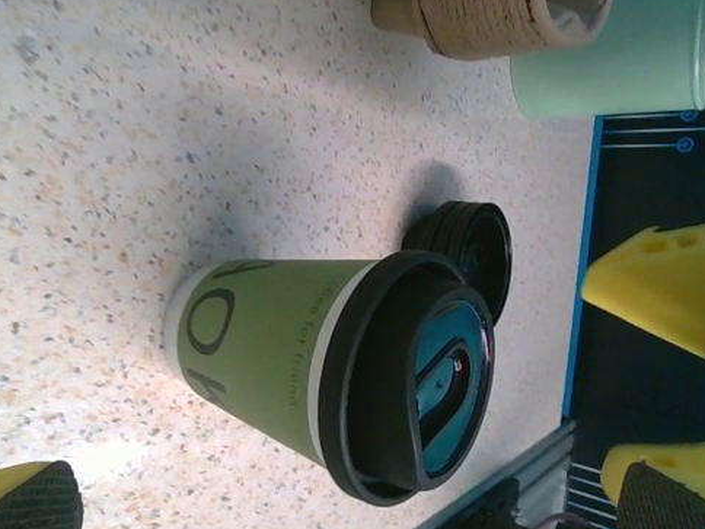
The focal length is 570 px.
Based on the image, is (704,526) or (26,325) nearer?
(704,526)

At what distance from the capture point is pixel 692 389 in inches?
27.01

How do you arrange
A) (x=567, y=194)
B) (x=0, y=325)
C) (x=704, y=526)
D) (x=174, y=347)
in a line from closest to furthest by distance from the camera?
(x=704, y=526), (x=0, y=325), (x=174, y=347), (x=567, y=194)

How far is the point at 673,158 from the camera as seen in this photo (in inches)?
27.69

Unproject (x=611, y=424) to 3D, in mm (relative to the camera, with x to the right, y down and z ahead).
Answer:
(341, 211, 743)

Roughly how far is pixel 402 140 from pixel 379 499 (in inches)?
9.63

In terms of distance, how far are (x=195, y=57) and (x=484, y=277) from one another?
255 millimetres

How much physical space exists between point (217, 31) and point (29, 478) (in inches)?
8.51

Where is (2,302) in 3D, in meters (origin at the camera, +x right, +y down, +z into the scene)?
(-0.120, 0.013, 0.189)

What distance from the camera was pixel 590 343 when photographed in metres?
0.757

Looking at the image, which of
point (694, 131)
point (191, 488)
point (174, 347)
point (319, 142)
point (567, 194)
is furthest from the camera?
point (694, 131)

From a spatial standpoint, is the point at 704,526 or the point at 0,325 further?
the point at 0,325

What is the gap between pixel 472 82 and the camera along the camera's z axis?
43.8 cm

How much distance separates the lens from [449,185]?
42.6 cm

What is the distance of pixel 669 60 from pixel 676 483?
427mm

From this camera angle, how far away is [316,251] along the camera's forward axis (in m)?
0.314

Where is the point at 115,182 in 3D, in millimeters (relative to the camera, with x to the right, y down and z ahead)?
(-92, -31, 218)

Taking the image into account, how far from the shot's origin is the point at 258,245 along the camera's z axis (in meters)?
0.279

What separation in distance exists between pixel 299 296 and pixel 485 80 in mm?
330

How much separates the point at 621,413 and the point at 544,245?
0.959ft

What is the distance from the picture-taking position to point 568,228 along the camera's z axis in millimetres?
662

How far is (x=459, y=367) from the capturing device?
19.9 centimetres
